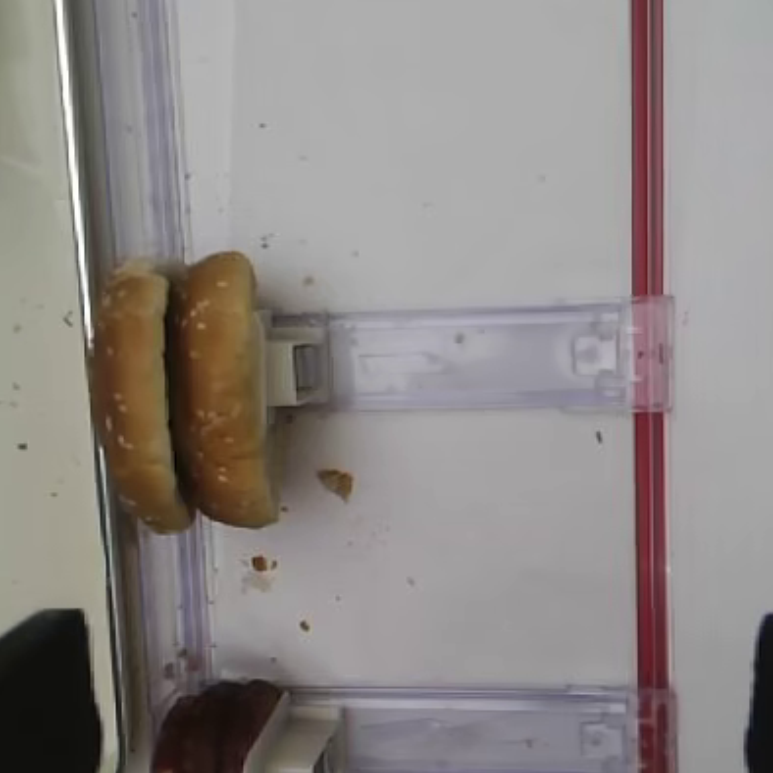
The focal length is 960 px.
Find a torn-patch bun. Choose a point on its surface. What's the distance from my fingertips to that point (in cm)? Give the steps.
Where the fingertips would meet: pixel (423, 686), depth: about 11.9 cm
Torn-patch bun: pixel (130, 324), depth: about 24.8 cm
Forward = object depth - fingertip depth = 24.8 - 11.9 = 12.9 cm
Right of the fingertips: about -7.6 cm
Down from the fingertips: about -5.8 cm
Total distance = sqrt(forward^2 + right^2 + down^2) = sqrt(12.9^2 + (-7.6)^2 + (-5.8)^2) = 16.1 cm
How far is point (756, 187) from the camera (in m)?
0.310
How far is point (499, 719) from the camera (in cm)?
34.3
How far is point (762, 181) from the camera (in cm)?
30.9
